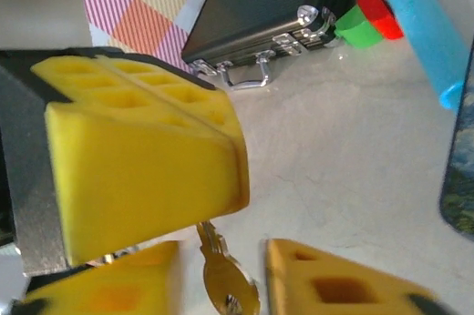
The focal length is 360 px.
Starting from the current fingertip position, how should the arm move in the gripper frame to reach the long cyan stick @ (415, 10)? 161 mm right, 27 mm up, 241 mm forward
